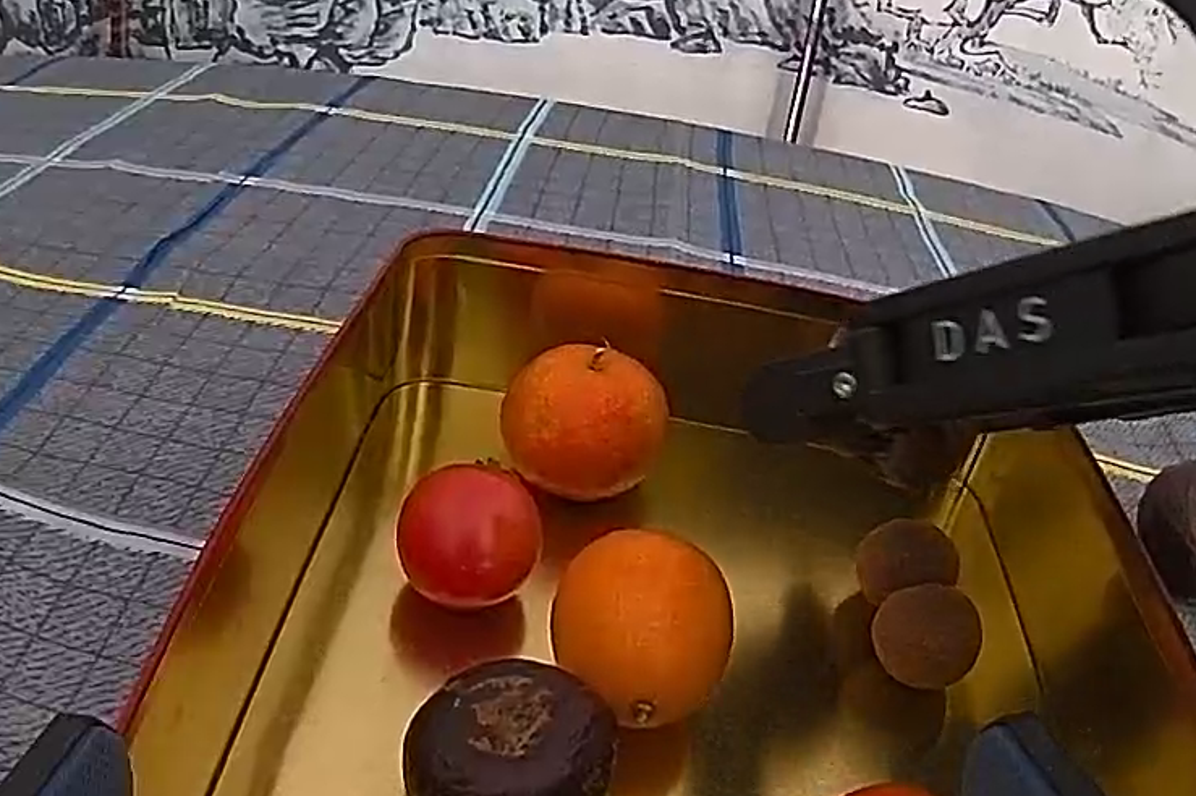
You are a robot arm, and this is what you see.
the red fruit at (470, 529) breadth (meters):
0.030
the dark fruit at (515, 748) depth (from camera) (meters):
0.158
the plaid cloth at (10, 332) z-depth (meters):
0.284
